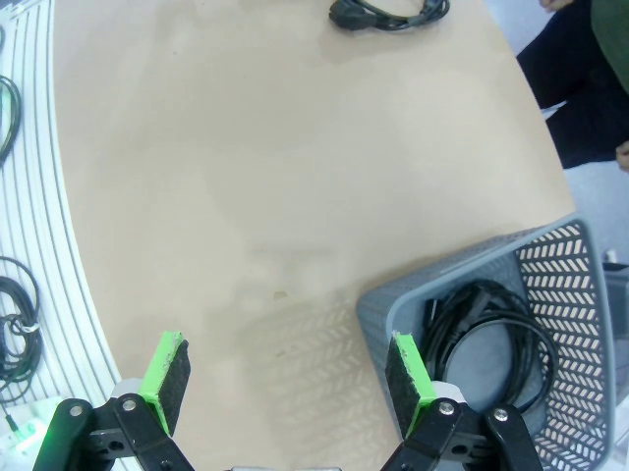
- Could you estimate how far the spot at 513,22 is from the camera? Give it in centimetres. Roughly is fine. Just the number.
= 137
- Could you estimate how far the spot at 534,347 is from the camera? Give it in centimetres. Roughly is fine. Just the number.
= 36
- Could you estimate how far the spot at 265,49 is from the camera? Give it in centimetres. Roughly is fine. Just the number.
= 36
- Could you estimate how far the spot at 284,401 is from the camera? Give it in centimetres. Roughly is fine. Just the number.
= 34
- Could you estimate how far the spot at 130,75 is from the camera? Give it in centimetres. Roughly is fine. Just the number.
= 34
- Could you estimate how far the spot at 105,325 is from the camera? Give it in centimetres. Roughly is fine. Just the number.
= 32
